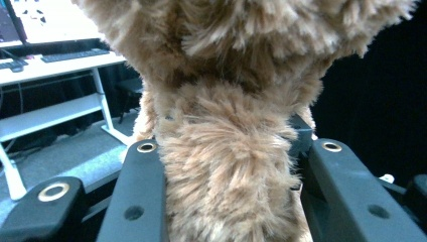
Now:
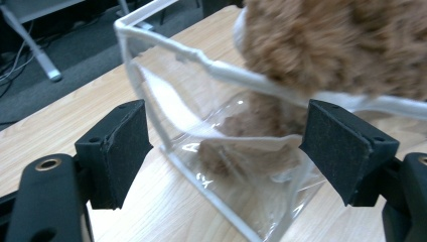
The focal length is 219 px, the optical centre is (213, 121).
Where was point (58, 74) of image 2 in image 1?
[23, 191]
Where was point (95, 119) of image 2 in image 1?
out of view
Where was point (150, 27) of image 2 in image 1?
hidden
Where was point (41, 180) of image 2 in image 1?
on the gripper
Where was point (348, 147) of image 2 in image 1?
on the gripper
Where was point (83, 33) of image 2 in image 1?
[63, 146]
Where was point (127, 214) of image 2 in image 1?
out of view
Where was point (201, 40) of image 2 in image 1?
hidden
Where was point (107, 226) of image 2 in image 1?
out of view
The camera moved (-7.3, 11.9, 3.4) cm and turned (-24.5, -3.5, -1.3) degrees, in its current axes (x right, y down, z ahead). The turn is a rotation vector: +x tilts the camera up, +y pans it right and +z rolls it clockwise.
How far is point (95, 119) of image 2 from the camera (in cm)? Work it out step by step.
Match in image 1: out of view, so can't triangulate
Estimated depth ≈ 37.8 cm
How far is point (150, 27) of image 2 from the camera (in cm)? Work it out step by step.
Match in image 1: hidden, so can't triangulate
Estimated depth ≈ 179.3 cm
